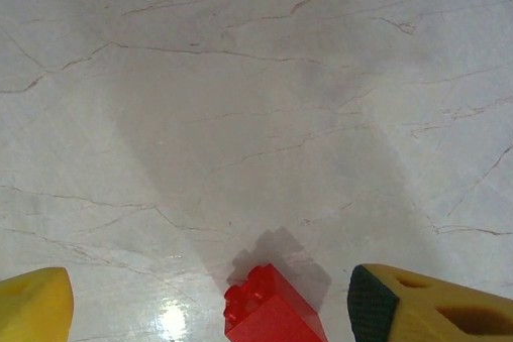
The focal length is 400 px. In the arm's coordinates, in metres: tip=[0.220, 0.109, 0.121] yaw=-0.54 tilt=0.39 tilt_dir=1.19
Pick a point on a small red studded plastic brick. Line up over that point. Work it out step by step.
Small red studded plastic brick: pixel (276, 331)
Going straight down, the gripper lands at: (223, 190)
Error right in the image ≈ 0.024 m
Error up in the image ≈ -0.058 m
Image right, in the arm's axes = (cos(yaw), sin(yaw)) = (cos(-0.54), sin(-0.54)) = (0.858, -0.514)
Image up, in the arm's axes = (-sin(yaw), cos(yaw)) = (0.514, 0.858)
Move = error right * image right + error up * image up = 0.024 * (0.858, -0.514) + (-0.058) * (0.514, 0.858) = (-0.009, -0.062) m
Target = tip + move = (0.220, 0.109) + (-0.009, -0.062) = (0.211, 0.047) m
Distance to move = sqrt((-0.009)^2 + (-0.062)^2) = 0.063 m
Lined up already (within 0.02 m)? 0.063 >= 0.02, so no
